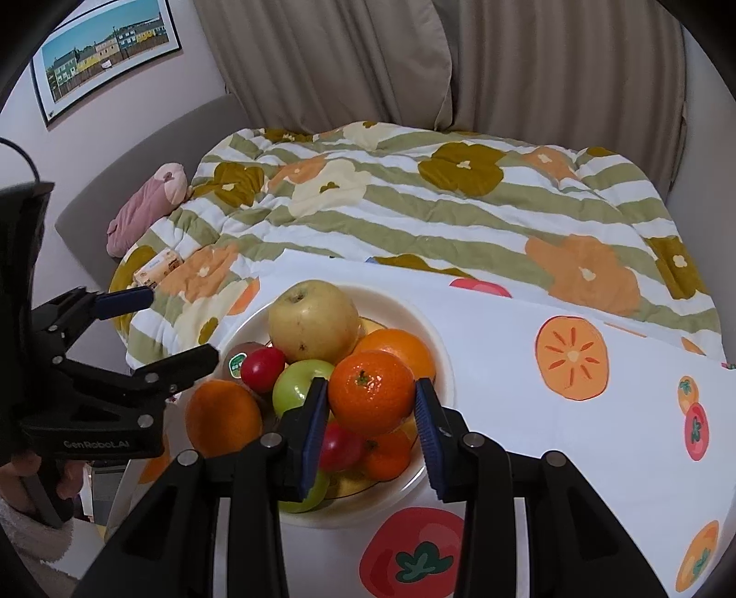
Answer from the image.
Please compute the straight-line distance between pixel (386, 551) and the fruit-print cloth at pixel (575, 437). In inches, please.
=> 6.4 inches.
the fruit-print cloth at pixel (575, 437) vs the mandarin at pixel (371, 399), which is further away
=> The fruit-print cloth.
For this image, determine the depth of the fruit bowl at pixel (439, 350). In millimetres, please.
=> 192 millimetres.
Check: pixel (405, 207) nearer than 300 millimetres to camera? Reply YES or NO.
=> NO.
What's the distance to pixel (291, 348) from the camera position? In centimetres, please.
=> 19.4 centimetres.
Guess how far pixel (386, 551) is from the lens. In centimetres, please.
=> 14.3 centimetres.
